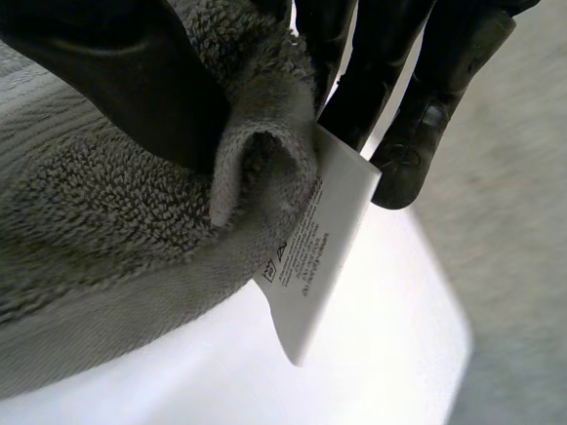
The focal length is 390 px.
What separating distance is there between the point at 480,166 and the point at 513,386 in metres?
0.37

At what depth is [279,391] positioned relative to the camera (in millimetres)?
314

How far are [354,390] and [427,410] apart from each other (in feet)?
0.53

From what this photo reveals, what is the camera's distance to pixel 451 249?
0.62 meters

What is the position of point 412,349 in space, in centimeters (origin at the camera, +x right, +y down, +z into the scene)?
(16.6, 17.7, 50.0)

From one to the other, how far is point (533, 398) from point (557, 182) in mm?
354

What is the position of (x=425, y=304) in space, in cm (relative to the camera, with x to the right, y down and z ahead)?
(21.2, 13.7, 57.7)

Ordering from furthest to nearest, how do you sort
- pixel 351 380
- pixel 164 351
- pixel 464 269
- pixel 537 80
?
pixel 464 269 > pixel 537 80 > pixel 351 380 > pixel 164 351

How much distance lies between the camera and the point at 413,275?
0.58 metres

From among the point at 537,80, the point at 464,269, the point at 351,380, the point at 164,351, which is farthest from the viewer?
the point at 464,269

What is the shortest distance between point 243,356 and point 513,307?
18.57 inches

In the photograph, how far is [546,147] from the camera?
1.633 ft

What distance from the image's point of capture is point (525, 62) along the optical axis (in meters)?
0.48

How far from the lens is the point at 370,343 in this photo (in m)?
0.43

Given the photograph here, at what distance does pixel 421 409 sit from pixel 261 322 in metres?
0.28

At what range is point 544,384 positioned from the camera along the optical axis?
0.60 metres

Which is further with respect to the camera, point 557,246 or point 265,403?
point 557,246

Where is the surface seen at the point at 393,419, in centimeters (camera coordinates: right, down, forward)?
(12.0, 22.6, 42.0)

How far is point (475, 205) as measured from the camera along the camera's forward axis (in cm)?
57.0

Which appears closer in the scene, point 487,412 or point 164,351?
point 164,351

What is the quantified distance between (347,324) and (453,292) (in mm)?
316

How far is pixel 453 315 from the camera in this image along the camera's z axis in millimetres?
636

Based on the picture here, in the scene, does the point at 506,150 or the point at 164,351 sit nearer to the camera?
the point at 164,351
